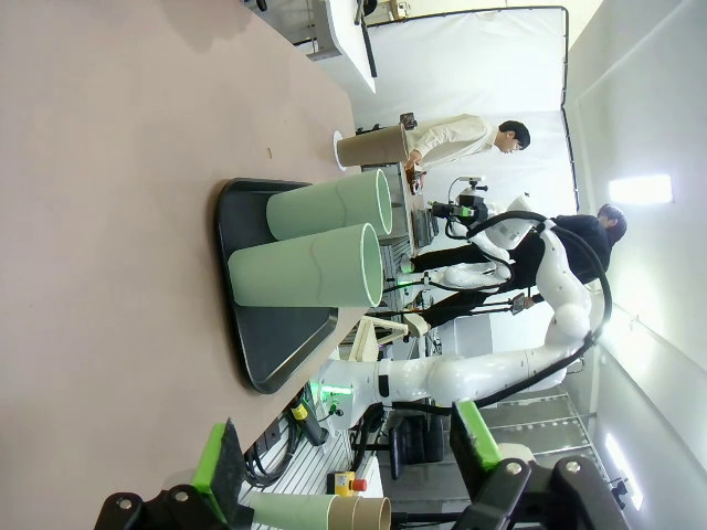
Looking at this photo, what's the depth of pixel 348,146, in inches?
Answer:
Approximately 35.3 in
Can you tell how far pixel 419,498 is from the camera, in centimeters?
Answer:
Approximately 289.1 cm
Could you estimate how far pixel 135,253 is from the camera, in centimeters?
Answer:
Approximately 28.9 cm
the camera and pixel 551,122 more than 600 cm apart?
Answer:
Nope
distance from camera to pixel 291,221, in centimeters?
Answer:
Approximately 49.1 cm
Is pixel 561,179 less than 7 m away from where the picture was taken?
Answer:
Yep
